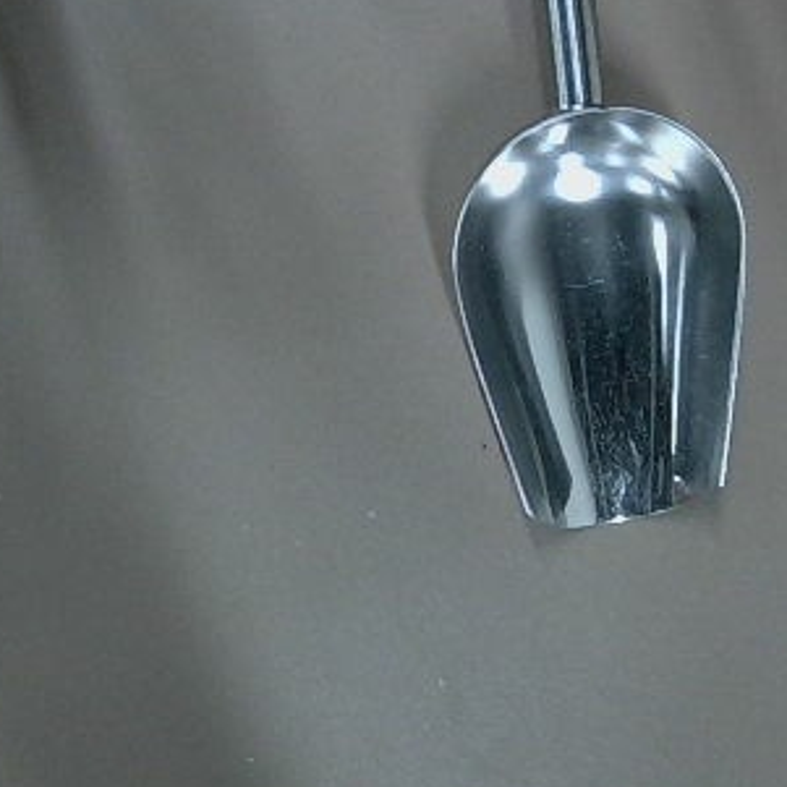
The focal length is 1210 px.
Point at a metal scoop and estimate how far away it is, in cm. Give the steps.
Position in the image: (600, 244)
Edge pixels: (490, 166), (722, 166)
Size in the image = 722 - 490 = 232 px
Physical size: about 7.5 cm
Distance = focal length * physical size / size in the image = 1210 * 7.5 / 232 = 39.1 cm
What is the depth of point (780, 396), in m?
0.44
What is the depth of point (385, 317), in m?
0.42
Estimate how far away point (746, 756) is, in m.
0.43
